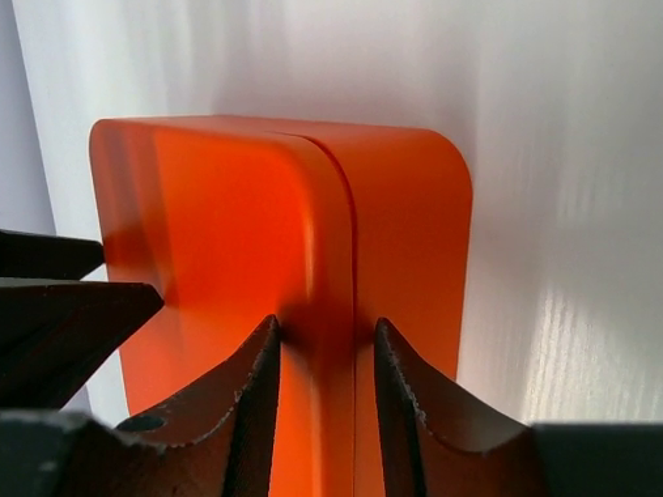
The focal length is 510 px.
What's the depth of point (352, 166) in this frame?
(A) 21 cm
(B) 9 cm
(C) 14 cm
C

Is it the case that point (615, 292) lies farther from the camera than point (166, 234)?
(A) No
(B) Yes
A

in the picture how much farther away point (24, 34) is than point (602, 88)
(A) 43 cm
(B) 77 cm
A

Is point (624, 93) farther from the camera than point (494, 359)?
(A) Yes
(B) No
B

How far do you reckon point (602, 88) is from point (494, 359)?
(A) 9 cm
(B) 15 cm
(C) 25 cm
A

